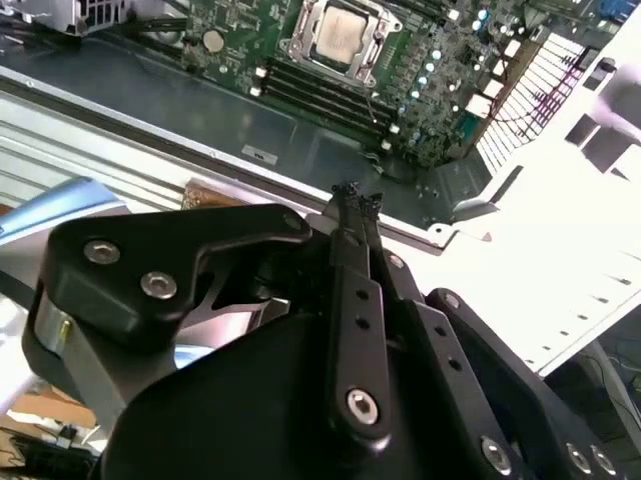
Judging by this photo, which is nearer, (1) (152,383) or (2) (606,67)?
(1) (152,383)

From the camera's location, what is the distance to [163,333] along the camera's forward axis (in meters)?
0.071

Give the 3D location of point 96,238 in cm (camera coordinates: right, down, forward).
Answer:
(-4.3, 0.0, 7.6)

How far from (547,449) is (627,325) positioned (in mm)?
2432

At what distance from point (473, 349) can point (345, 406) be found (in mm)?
56

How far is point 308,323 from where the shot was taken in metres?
0.087

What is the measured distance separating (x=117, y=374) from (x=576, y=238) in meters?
0.575

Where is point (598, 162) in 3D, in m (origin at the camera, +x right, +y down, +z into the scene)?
(0.298, -0.081, 0.419)

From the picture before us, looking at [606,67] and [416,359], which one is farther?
[606,67]

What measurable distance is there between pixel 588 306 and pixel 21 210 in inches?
27.24

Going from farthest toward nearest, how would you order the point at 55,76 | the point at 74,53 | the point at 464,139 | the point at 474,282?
1. the point at 474,282
2. the point at 464,139
3. the point at 74,53
4. the point at 55,76

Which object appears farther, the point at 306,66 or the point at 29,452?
the point at 29,452

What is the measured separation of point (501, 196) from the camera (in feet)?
1.035

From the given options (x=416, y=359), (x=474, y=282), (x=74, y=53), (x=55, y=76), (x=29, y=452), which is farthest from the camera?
(x=29, y=452)

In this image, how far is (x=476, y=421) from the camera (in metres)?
0.068

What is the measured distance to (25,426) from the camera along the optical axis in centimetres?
124.9

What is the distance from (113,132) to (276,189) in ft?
0.425

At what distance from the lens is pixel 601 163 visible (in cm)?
41.6

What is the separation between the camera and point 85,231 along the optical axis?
0.076 metres

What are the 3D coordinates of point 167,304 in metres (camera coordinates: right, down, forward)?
(-0.027, 0.012, 0.071)

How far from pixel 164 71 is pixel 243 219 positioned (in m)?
0.363

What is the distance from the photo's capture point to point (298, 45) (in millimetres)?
383

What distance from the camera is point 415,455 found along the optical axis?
0.067 m
